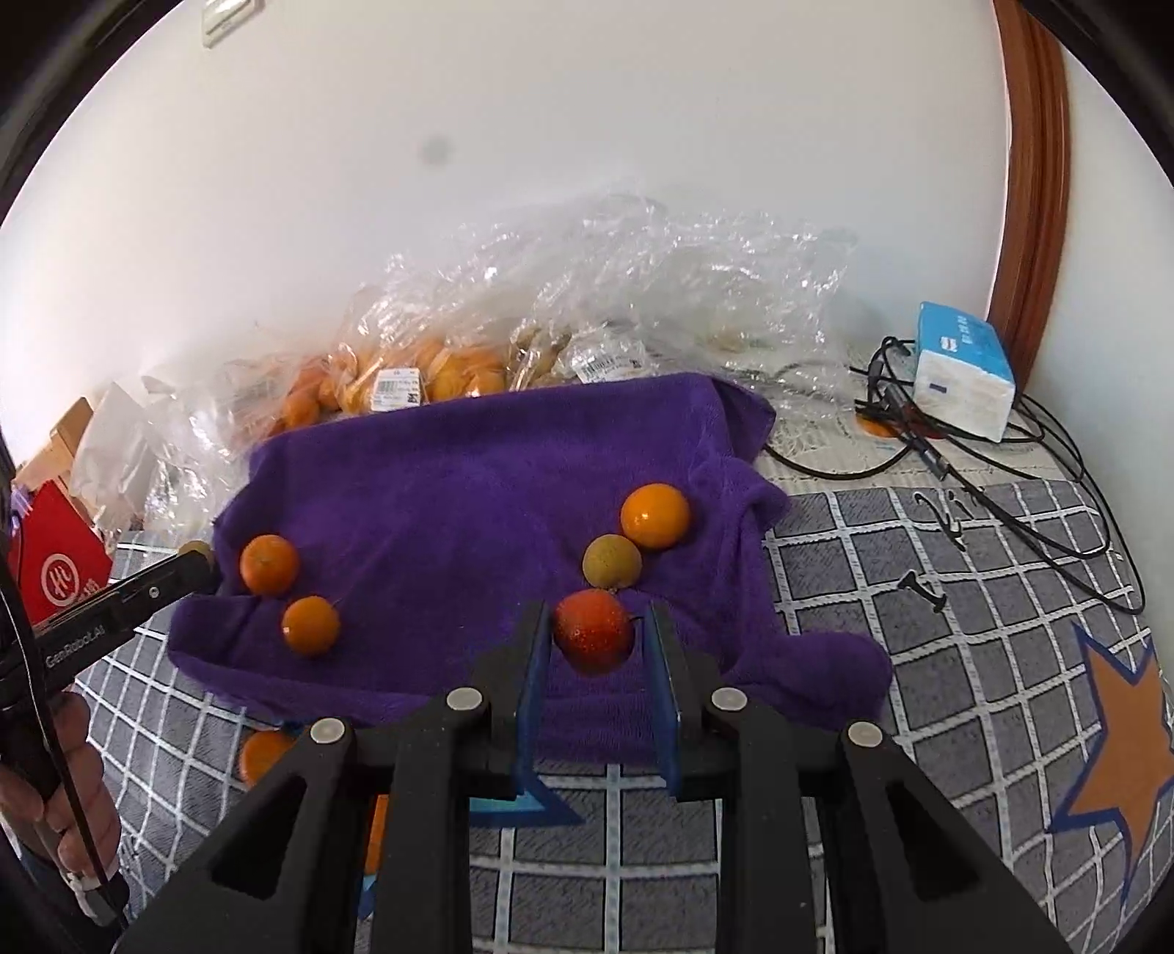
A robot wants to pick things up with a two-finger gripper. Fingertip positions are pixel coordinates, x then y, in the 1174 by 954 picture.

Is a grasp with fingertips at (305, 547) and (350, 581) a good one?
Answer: No

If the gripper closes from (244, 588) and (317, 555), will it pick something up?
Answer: Yes

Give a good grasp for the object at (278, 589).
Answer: [[249, 611], [309, 541]]

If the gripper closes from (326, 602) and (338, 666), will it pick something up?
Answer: Yes

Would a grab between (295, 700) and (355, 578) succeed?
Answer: No

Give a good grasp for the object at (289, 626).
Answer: [[296, 669], [345, 601]]

